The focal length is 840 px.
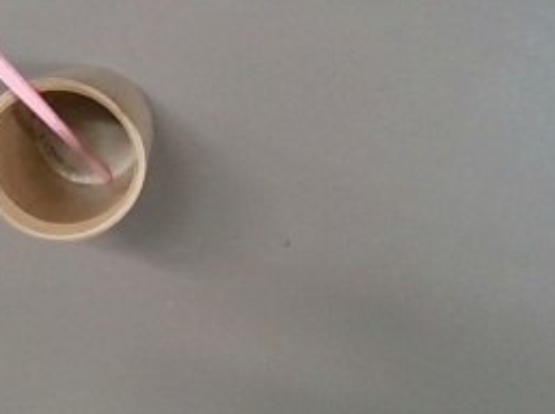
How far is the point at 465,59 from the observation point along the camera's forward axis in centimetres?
52.7

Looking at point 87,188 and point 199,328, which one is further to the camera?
point 199,328

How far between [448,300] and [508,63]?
0.155 meters

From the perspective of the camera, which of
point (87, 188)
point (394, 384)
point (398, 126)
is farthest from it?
point (394, 384)

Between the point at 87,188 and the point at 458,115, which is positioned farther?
the point at 458,115

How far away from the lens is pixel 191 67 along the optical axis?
510 mm

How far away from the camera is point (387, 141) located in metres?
0.533

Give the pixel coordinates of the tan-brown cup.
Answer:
(59, 154)

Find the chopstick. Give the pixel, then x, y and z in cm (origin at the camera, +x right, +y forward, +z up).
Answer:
(20,87), at (-12.1, 38.1, 5.7)

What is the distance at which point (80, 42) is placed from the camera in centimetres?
49.9

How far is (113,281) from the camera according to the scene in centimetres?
53.4

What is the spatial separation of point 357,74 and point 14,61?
0.697 ft

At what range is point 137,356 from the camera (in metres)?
0.547

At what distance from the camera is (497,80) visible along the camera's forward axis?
533mm

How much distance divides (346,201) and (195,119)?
10.9 centimetres

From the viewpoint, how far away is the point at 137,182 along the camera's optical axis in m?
0.407

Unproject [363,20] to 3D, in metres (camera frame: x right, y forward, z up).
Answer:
(0.052, 0.515, 0.115)

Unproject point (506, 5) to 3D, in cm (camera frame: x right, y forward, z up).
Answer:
(13.8, 52.3, 12.4)

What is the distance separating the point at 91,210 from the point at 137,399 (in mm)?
167
